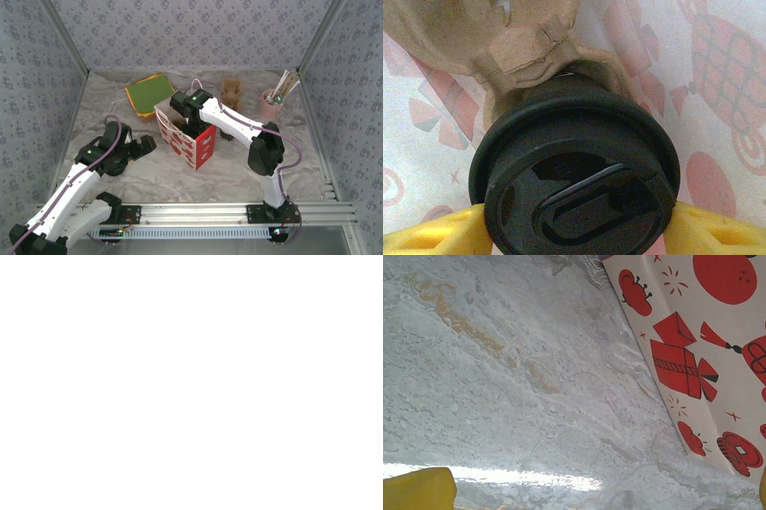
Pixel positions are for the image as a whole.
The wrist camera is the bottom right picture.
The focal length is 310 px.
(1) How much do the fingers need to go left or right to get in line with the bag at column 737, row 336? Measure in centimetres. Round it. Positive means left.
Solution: -8
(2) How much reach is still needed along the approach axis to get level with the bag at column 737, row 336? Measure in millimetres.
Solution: 99
